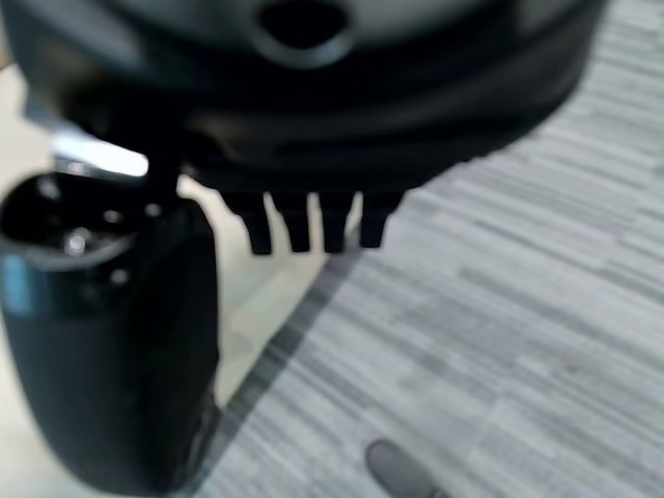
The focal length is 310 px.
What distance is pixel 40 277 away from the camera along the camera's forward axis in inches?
2.31

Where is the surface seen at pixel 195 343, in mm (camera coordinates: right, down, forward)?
(-42, 26, 96)

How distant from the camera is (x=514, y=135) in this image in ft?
0.204

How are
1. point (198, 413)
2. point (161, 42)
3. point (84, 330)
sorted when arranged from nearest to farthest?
point (161, 42) < point (84, 330) < point (198, 413)

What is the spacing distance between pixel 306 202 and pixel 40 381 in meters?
0.083

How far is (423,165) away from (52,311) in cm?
8.1

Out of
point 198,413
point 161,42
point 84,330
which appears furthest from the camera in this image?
point 198,413

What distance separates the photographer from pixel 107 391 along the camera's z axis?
7.5 centimetres

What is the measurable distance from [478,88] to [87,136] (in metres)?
0.074

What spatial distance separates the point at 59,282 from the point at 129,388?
3.3cm

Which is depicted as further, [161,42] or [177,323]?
[177,323]

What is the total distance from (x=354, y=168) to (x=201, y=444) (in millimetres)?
117

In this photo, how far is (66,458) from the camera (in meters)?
0.081

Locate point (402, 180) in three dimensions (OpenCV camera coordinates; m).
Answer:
(0.017, -0.019, 0.076)

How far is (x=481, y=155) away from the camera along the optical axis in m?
0.067

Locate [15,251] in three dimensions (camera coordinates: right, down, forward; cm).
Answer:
(-6.4, -0.2, 6.3)

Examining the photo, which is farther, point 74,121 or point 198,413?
point 198,413

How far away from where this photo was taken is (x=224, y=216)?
54.9cm

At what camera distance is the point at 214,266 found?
0.330 ft

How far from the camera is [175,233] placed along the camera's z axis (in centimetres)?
7.9

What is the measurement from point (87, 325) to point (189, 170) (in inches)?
1.49

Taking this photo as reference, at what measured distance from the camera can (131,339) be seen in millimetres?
72

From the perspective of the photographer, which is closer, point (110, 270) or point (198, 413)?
point (110, 270)
